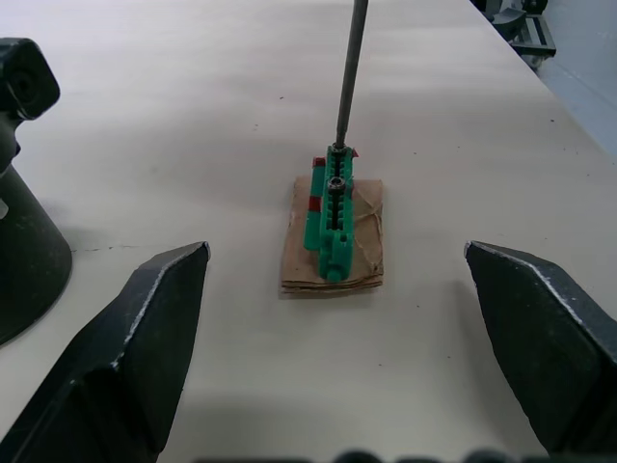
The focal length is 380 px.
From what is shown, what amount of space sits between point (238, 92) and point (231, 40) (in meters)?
0.064

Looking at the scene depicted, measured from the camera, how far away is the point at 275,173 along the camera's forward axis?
0.135 meters

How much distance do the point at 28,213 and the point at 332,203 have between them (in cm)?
7.6

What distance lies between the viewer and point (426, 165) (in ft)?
0.444

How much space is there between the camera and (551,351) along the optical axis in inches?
2.57

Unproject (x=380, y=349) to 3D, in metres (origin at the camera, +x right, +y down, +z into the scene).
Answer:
(0.018, 0.029, 0.090)

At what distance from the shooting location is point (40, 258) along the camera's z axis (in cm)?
9.6

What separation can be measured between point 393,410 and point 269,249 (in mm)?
54

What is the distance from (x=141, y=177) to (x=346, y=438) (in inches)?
4.25

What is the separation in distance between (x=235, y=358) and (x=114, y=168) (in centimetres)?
9.1

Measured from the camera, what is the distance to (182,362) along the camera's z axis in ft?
0.267

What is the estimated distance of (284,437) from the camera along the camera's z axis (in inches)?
3.04

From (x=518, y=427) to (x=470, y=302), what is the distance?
0.031 meters

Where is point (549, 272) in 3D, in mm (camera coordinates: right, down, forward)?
(46, 8, 70)

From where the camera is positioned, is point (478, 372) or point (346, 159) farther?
point (346, 159)

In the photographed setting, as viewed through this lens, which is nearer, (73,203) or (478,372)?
(478,372)

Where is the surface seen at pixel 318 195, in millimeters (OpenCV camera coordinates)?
(4, -10, 111)

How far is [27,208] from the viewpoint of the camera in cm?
9.3

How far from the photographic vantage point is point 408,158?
138 millimetres

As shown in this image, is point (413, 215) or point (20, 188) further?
point (413, 215)

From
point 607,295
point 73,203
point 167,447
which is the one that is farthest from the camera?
point 73,203

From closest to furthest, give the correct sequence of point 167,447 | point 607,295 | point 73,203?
point 167,447, point 607,295, point 73,203

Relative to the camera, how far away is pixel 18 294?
0.299ft
